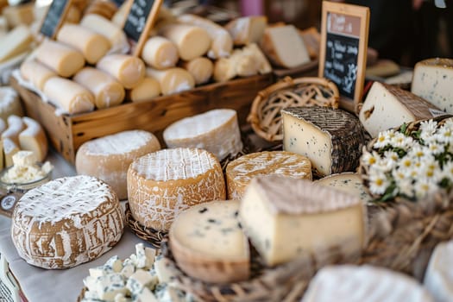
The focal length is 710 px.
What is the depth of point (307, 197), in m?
0.802
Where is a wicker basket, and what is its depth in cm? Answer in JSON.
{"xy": [288, 98], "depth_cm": 122.2}
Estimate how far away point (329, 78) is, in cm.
120.4
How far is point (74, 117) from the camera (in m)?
1.157
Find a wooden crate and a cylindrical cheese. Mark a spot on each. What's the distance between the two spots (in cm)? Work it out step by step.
Wooden crate: pixel (138, 113), depth ≈ 121.2 cm
Cylindrical cheese: pixel (84, 41), depth ≈ 126.3 cm
Gap across the image ≈ 16.5 cm
Depth gap = 126.3 - 121.2 = 5.1 cm
Straight-line distance = √(gap across the image² + depth gap²) = √(16.5² + 5.1²) = 17.3 cm
